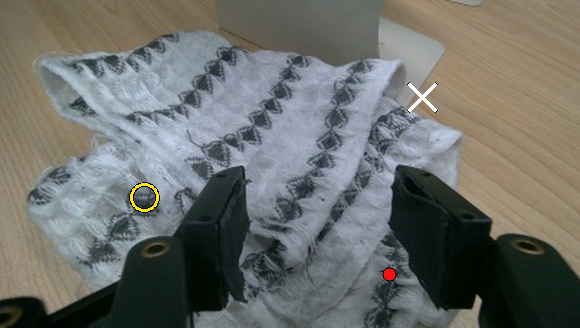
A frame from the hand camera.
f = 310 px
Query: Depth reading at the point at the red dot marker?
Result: I'd estimate 0.119 m.
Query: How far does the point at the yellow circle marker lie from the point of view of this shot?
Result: I'd say 0.097 m.
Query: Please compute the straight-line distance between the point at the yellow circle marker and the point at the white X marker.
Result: They're about 0.163 m apart.
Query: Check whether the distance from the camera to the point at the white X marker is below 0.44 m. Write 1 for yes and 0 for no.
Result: 1
